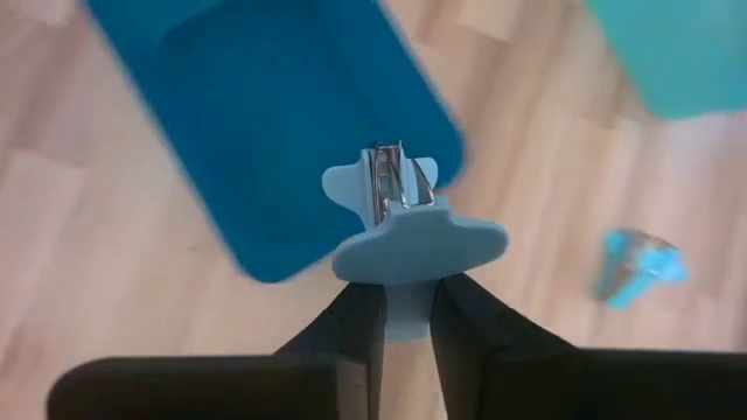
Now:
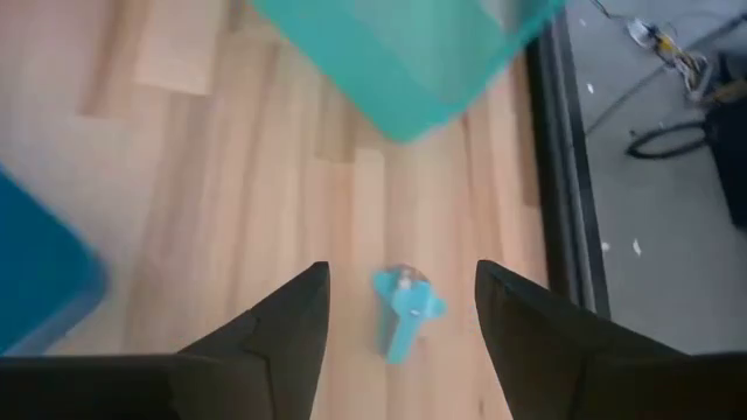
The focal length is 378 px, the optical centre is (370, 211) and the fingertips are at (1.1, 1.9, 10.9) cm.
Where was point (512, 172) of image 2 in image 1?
out of view
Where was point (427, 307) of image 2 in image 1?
[668, 271]
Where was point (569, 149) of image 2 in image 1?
out of view
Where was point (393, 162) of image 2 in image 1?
[650, 138]
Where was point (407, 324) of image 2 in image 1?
[641, 279]
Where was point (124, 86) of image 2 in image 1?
[447, 24]
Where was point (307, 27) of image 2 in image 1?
out of view
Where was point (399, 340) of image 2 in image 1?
[626, 291]
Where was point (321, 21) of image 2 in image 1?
out of view
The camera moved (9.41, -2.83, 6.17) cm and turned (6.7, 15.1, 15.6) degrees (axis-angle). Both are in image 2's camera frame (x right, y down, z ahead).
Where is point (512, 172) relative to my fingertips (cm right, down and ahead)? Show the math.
In image 1: out of view, so can't triangulate
Estimated depth ≈ 29.9 cm
Right of the camera = (x - centre x) × depth / focal length = (512 - 370) × 29.9 / 378 = 11.2 cm
Down from the camera = (y - centre y) × depth / focal length = (172 - 211) × 29.9 / 378 = -3.1 cm
From the fingertips = (right, down, depth) - fingertips = (11.2, -3.1, 29.9) - (1.1, 1.9, 10.9) = (10.1, -5.0, 19.0) cm
Would closing now pinch that exact spot? no
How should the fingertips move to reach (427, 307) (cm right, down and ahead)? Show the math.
In image 1: (668, 271)
Lens distortion: small
Corrected for the turn = (668, 271) rotated by (-6.7, -15.1, -15.6) degrees = (544, 245)
Parallax in x = 544 - 427 = 117 px
Pixels from centre = 544 - 370 = 174 px
Depth = (focal length × move right - pixels from centre × move ahead) / parallax = (378 × 9.41 - 174 × 6.17) / 117 = (3556.98 - 1073.58) / 117 = 2483.4 / 117 = 21.2 cm
Right of the camera = (x - centre x) × depth / focal length = (427 - 370) × 21.2 / 378 = 3.2 cm
Down from the camera = (y - centre y) × depth / focal length = (307 - 211) × 21.2 / 378 = 5.4 cm
From the fingertips = (right, down, depth) - fingertips = (3.2, 5.4, 21.2) - (1.1, 1.9, 10.9) = (2.1, 3.5, 10.3) cm
Would closing now pinch that exact spot? no
